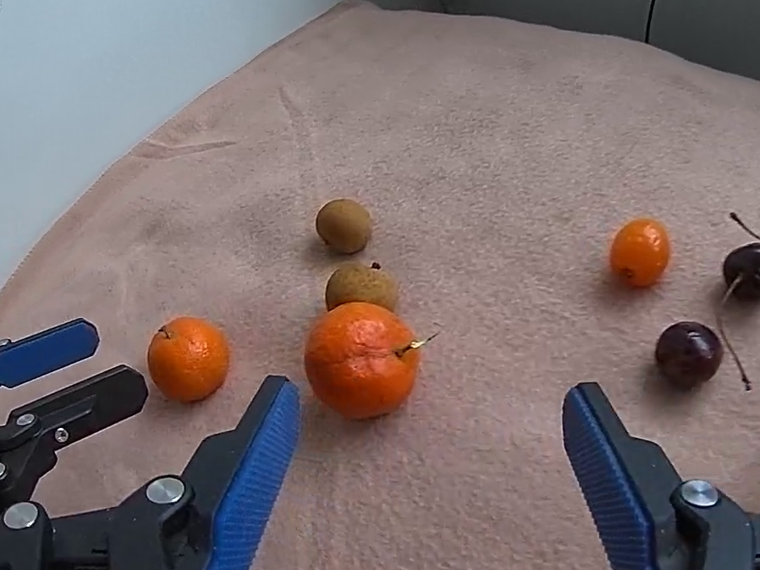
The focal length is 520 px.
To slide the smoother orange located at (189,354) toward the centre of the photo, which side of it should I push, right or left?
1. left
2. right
1
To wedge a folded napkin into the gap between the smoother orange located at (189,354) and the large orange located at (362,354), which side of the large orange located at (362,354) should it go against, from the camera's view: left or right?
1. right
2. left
2
